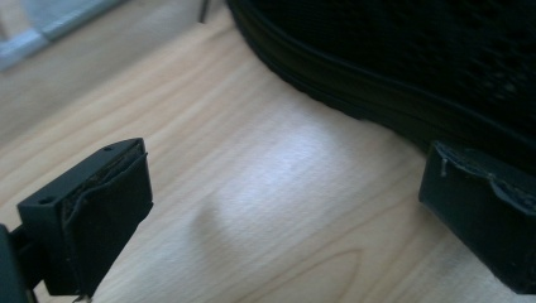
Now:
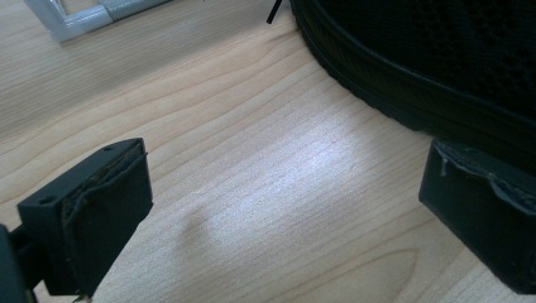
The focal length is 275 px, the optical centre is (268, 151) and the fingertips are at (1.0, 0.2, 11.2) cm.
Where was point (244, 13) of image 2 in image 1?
[182, 14]
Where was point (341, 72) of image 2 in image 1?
[279, 67]
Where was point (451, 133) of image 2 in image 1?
[393, 119]
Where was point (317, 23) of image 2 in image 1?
[248, 18]
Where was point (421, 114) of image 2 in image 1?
[360, 102]
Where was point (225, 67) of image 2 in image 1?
[164, 76]
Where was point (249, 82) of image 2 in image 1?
[188, 89]
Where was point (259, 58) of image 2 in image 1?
[198, 62]
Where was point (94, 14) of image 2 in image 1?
[28, 40]
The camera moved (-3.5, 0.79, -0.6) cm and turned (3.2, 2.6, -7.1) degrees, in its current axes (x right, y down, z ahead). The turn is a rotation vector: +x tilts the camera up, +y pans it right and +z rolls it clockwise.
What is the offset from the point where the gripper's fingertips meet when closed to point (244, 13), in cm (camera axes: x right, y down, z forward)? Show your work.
In image 1: (182, 14)
Lens distortion: small
Without the rotation = (182, 14) rotated by (-3.2, -2.6, 7.1) degrees = (187, 21)
Shift in x = 187 - 244 = -57 px
Pixels from centre = 187 - 268 = -81 px
Depth = (focal length * move right - pixels from centre * move ahead) / shift = (275 * (-3.5) - (-81) * (-0.6)) / (-57) = (-962.5 - 48.6) / (-57) = -1011.1 / (-57) = 17.7 cm
Right of the camera = (x - centre x) * depth / focal length = (244 - 268) * 17.7 / 275 = -1.5 cm
Down from the camera = (y - centre y) * depth / focal length = (13 - 151) * 17.7 / 275 = -8.9 cm
Offset = (right, down, depth) - fingertips = (-1.5, -8.9, 17.7) - (1.0, 0.2, 11.2) = (-2.5, -9.1, 6.5) cm
Would the fingertips close on that exact spot? no
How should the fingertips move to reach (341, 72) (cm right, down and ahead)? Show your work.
In image 1: (279, 67)
Lens distortion: small
Without the rotation = (279, 67) rotated by (-3.2, -2.6, 7.1) degrees = (276, 85)
Shift in x = 276 - 341 = -65 px
Pixels from centre = 276 - 268 = 8 px
Depth = (focal length * move right - pixels from centre * move ahead) / shift = (275 * (-3.5) - 8 * (-0.6)) / (-65) = (-962.5 - (-4.8)) / (-65) = -957.7 / (-65) = 14.7 cm
Right of the camera = (x - centre x) * depth / focal length = (341 - 268) * 14.7 / 275 = 3.9 cm
Down from the camera = (y - centre y) * depth / focal length = (72 - 151) * 14.7 / 275 = -4.2 cm
Offset = (right, down, depth) - fingertips = (3.9, -4.2, 14.7) - (1.0, 0.2, 11.2) = (2.9, -4.4, 3.5) cm
Would the fingertips close on that exact spot? no
